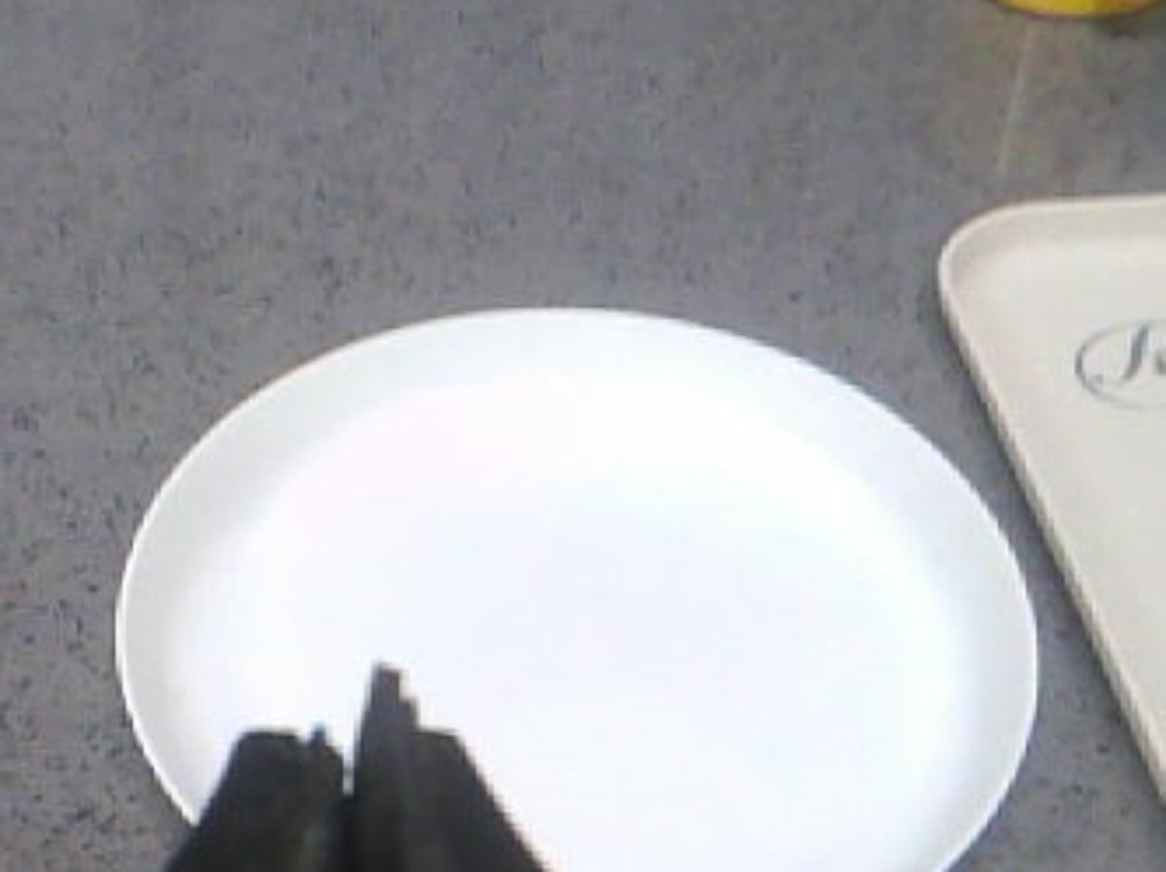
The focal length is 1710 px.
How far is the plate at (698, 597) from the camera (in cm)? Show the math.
Physical size ≈ 18.5 cm
Opposite edges: (176, 468), (1009, 779)
Apparent size = √((1009 - 176)² + (779 - 468)²) = 889 px
Distance = focal length · physical size / apparent size = 1710 · 18.5 / 889 = 35.6 cm
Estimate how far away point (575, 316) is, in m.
0.427
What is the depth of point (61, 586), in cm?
39.4
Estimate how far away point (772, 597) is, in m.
0.378
